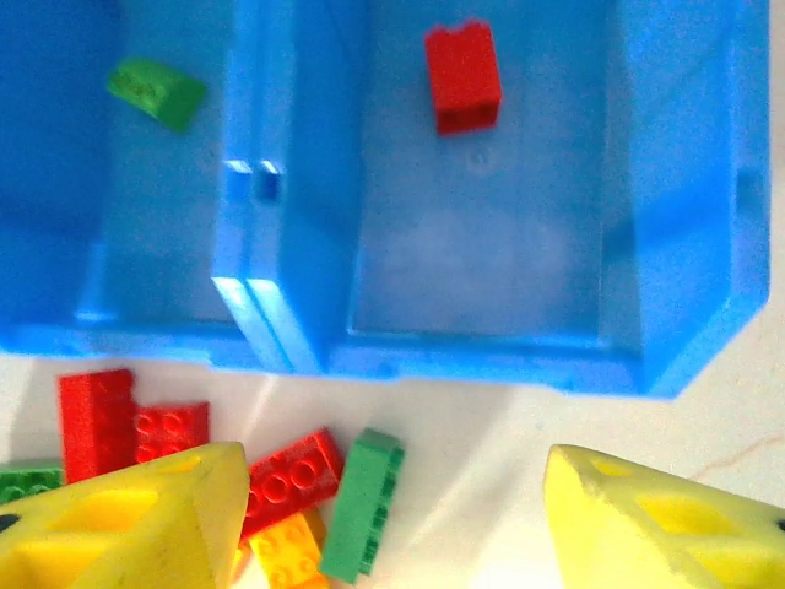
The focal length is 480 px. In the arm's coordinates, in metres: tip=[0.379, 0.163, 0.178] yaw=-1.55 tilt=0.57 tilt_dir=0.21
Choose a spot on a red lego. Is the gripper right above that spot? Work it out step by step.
Red lego: at (464, 75)
Spot straight below the gripper: (432, 387)
Error right in the picture ≈ 0.017 m
Error up in the picture ≈ 0.150 m
Picture right, in the arm's axes = (cos(yaw), sin(yaw)) = (cos(-1.55), sin(-1.55)) = (0.021, -1.000)
Picture up, in the arm's axes = (-sin(yaw), cos(yaw)) = (1.000, 0.021)
Move = error right × picture right + error up × picture up = 0.017 × (0.021, -1.000) + 0.150 × (1.000, 0.021) = (0.150, -0.014) m
Target = tip + move = (0.379, 0.163) + (0.150, -0.014) = (0.529, 0.149) m
Distance to move = √(0.150² + (-0.014)²) = 0.151 m
Lined up (within 0.02 m)? 0.151 ≥ 0.02, so no
